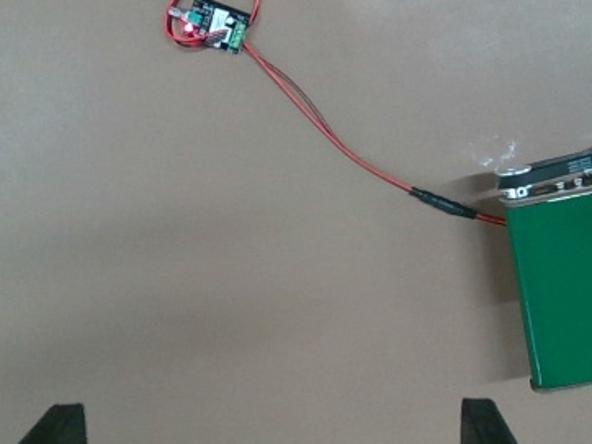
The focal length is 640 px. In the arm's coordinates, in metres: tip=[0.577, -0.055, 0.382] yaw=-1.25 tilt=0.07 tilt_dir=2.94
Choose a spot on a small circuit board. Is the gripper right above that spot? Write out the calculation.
Small circuit board: pixel (211, 20)
Where the gripper would land: (320, 182)
Gap right in the picture ≈ -0.088 m
Gap up in the picture ≈ 0.138 m
Picture right, in the arm's axes = (cos(yaw), sin(yaw)) = (cos(-1.25), sin(-1.25)) = (0.315, -0.949)
Picture up, in the arm's axes = (-sin(yaw), cos(yaw)) = (0.949, 0.315)
Move = gap right · picture right + gap up · picture up = -0.088 · (0.315, -0.949) + 0.138 · (0.949, 0.315) = (0.103, 0.127) m
Target = tip + move = (0.577, -0.055) + (0.103, 0.127) = (0.680, 0.072) m
Length of the move = √(0.103² + 0.127²) = 0.164 m
Lined up (within 0.02 m)? 0.164 ≥ 0.02, so no
